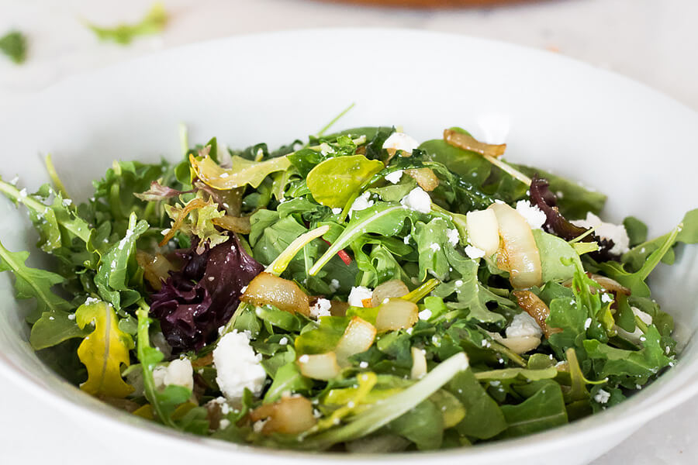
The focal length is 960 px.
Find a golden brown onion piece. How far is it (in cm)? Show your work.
Position in the image: (276, 294)
Endpoints: (247, 286), (309, 303)
Span in pixels = sqrt((309 - 247)**2 + (303 - 286)**2) = 64 px
True span ~ 2.2 cm
Distance from the camera = focal length * true span / span in pixels = 960 * 2.2 / 64 = 33.0 cm
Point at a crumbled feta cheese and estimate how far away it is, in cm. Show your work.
Position in the image: (238, 366)
Endpoints: (230, 332), (241, 397)
Span in pixels = sqrt((241 - 230)**2 + (397 - 332)**2) = 66 px
True span ~ 2.1 cm
Distance from the camera = focal length * true span / span in pixels = 960 * 2.1 / 66 = 30.5 cm
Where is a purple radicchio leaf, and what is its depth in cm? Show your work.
Position in the image: (202, 296)
Endpoints: (166, 339), (242, 246)
Span in pixels = sqrt((242 - 166)**2 + (339 - 246)**2) = 120 px
True span ~ 4.3 cm
Distance from the camera = focal length * true span / span in pixels = 960 * 4.3 / 120 = 34.4 cm
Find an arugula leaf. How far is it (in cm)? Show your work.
Position in the image: (148, 365)
Endpoints: (136, 311), (176, 428)
Span in pixels = sqrt((176 - 136)**2 + (428 - 311)**2) = 124 px
True span ~ 3.9 cm
Distance from the camera = focal length * true span / span in pixels = 960 * 3.9 / 124 = 30.2 cm
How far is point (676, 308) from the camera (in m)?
0.361
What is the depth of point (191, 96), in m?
0.436
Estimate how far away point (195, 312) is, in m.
0.332
